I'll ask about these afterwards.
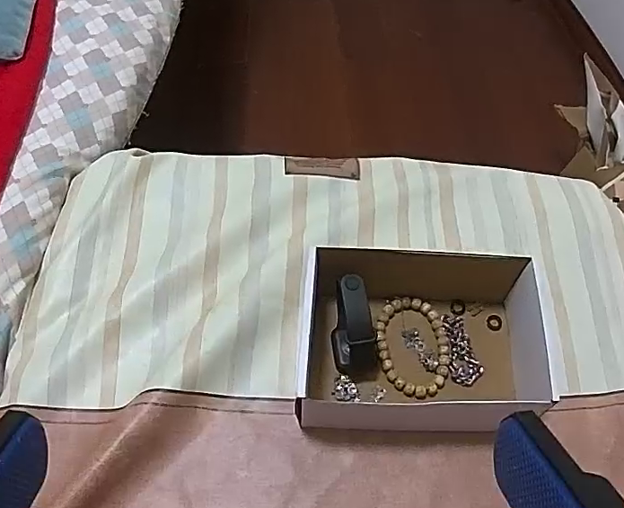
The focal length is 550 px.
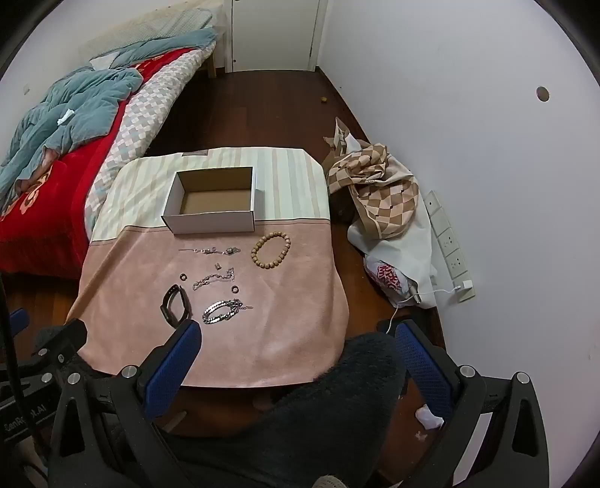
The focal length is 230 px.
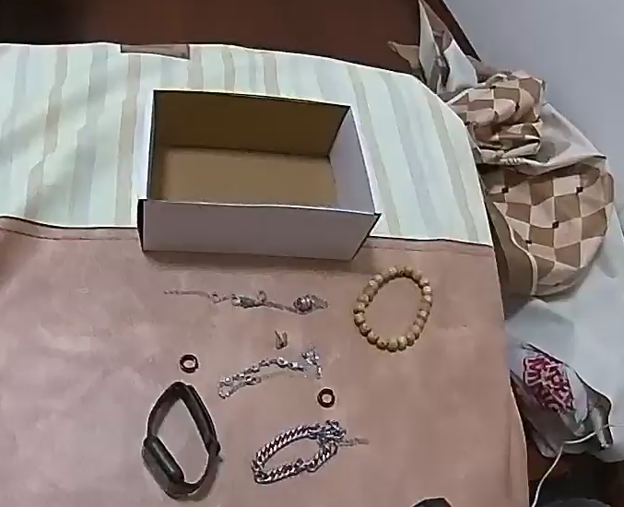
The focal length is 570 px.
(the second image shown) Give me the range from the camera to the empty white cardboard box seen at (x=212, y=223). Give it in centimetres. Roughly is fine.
Roughly 42 cm.
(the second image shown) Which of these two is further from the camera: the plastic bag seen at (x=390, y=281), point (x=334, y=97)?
Point (x=334, y=97), I'd say.
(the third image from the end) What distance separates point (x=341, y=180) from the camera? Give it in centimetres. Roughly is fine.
Roughly 53 cm.
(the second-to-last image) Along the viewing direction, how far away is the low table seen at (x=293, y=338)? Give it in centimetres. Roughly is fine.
That's 38 cm.
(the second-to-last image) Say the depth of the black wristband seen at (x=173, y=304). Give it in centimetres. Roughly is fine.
The depth is 38 cm.
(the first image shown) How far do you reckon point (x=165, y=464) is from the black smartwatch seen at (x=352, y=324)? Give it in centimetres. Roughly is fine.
Roughly 18 cm.
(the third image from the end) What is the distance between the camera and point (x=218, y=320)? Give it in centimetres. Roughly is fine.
Close to 44 cm.
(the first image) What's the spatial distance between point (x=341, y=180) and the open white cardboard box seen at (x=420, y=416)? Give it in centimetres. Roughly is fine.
Roughly 25 cm.
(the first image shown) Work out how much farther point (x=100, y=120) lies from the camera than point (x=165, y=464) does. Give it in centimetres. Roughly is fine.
Point (x=100, y=120) is farther by 21 cm.
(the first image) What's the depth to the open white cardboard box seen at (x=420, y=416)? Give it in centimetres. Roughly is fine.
Maybe 37 cm.
